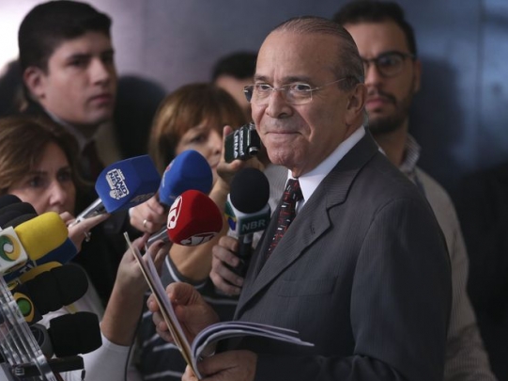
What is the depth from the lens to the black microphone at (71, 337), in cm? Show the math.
Edges: (49, 337), (100, 328)
Actual size parallel to the image plane ≈ 7.2 cm
Size in the image = √((100 - 49)² + (337 - 328)²) = 52 px
Focal length ≈ 2050 px
Distance = focal length · actual size / size in the image = 2050 · 7.2 / 52 = 283.8 cm
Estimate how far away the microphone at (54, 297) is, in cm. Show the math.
Edges: (18, 307), (85, 273)
Actual size parallel to the image plane ≈ 10.4 cm
Size in the image = √((85 - 18)² + (307 - 273)²) = 75 px
Distance = focal length · actual size / size in the image = 2050 · 10.4 / 75 = 284.3 cm
